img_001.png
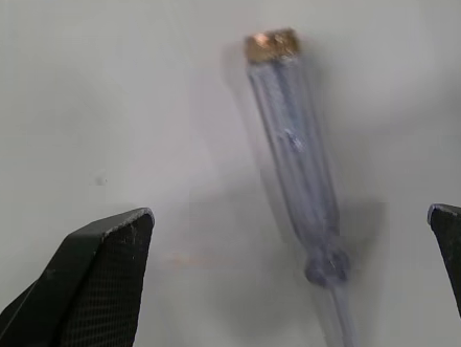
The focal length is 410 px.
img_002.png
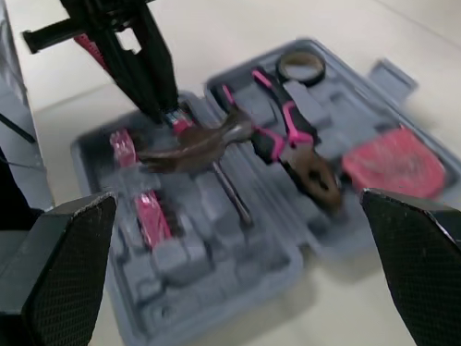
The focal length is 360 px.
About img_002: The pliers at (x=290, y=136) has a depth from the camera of twenty-eight centimetres.
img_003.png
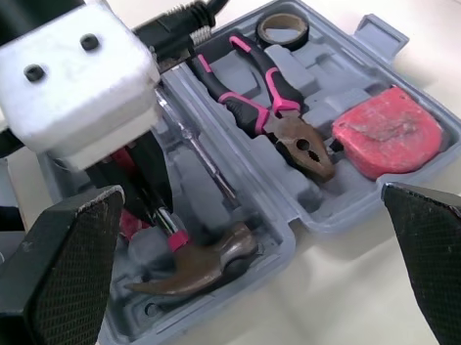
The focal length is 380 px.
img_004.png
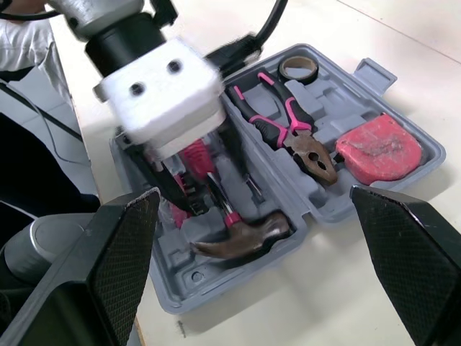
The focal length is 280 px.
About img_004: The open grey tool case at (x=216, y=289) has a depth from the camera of twenty centimetres.
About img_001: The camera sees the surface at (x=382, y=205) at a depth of eleven centimetres.
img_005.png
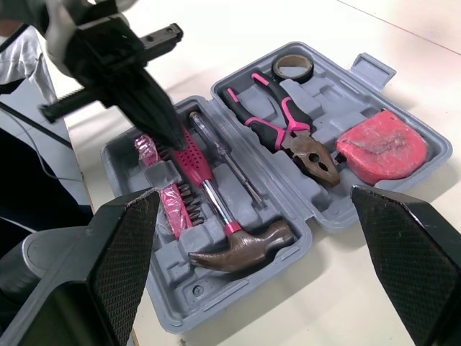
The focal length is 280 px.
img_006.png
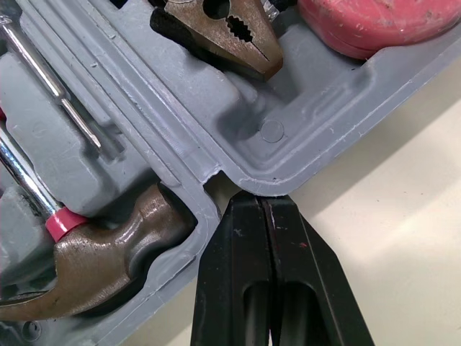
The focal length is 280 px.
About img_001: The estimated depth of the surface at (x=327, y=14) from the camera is ten centimetres.
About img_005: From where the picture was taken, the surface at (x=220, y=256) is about twenty centimetres away.
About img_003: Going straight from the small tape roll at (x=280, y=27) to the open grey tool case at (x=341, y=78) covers eight centimetres.
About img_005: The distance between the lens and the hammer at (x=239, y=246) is twenty centimetres.
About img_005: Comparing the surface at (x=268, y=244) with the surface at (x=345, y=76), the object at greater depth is the surface at (x=345, y=76).
